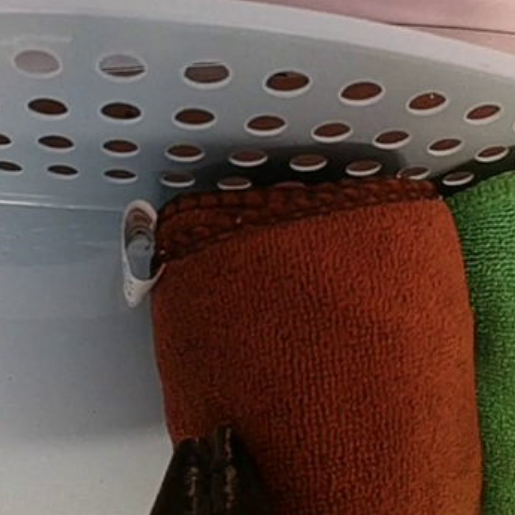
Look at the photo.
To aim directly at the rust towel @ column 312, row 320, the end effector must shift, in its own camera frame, up.
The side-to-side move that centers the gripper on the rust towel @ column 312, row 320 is 17 mm to the right.
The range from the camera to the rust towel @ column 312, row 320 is 85 mm.
